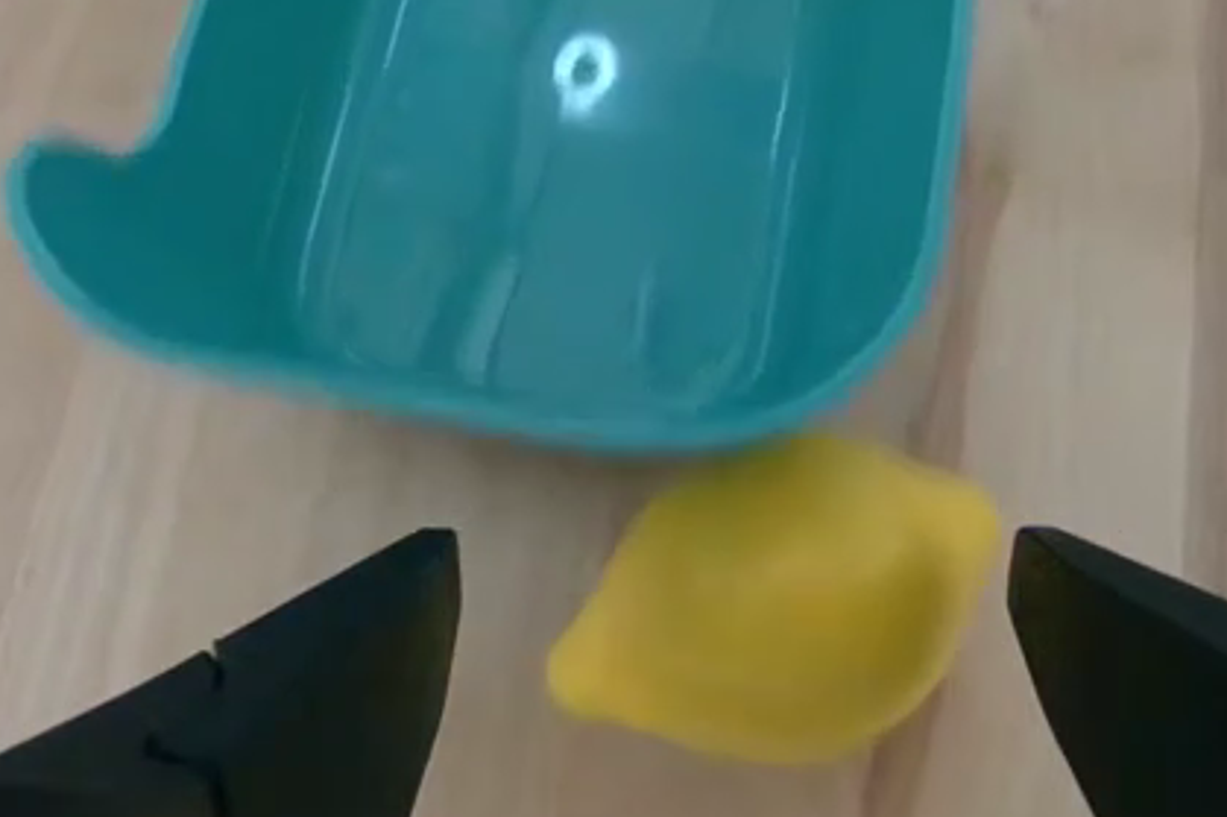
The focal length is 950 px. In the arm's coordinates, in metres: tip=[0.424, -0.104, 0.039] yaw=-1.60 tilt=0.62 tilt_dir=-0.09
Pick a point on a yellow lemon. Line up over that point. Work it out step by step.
Yellow lemon: at (783, 604)
Going straight down, the gripper lands at: (731, 590)
Gap right in the image ≈ 0.007 m
Gap up in the image ≈ -0.002 m
Image right, in the arm's axes = (cos(yaw), sin(yaw)) = (cos(-1.60), sin(-1.60)) = (-0.029, -1.000)
Image up, in the arm's axes = (-sin(yaw), cos(yaw)) = (1.000, -0.029)
Move = gap right × image right + gap up × image up = 0.007 × (-0.029, -1.000) + (-0.002) × (1.000, -0.029) = (-0.002, -0.007) m
Goal = tip + move = (0.424, -0.104) + (-0.002, -0.007) = (0.422, -0.111) m
Distance to move = √((-0.002)² + (-0.007)²) = 0.007 m
Lined up already (within 0.02 m)? 0.007 < 0.02, so yes
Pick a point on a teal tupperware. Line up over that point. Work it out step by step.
Teal tupperware: at (241, 226)
Going straight down, the gripper lands at: (731, 590)
Gap right in the image ≈ -0.072 m
Gap up in the image ≈ 0.055 m
Image right, in the arm's axes = (cos(yaw), sin(yaw)) = (cos(-1.60), sin(-1.60)) = (-0.029, -1.000)
Image up, in the arm's axes = (-sin(yaw), cos(yaw)) = (1.000, -0.029)
Move = gap right × image right + gap up × image up = -0.072 × (-0.029, -1.000) + 0.055 × (1.000, -0.029) = (0.057, 0.070) m
Goal = tip + move = (0.424, -0.104) + (0.057, 0.070) = (0.481, -0.034) m
Distance to move = √(0.057² + 0.070²) = 0.090 m
Lined up already (within 0.02 m)? 0.090 ≥ 0.02, so no
